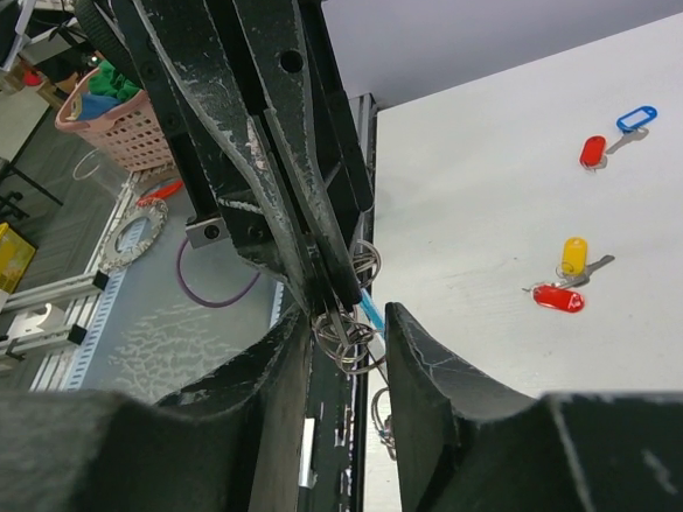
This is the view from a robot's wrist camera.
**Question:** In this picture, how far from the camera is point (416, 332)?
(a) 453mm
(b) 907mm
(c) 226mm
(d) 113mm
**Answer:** (d) 113mm

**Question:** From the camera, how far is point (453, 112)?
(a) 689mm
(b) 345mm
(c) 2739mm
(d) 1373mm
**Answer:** (a) 689mm

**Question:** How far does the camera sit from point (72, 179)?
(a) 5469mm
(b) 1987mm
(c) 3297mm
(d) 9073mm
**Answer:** (c) 3297mm

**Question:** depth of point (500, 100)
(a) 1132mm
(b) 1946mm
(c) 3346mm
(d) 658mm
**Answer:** (d) 658mm

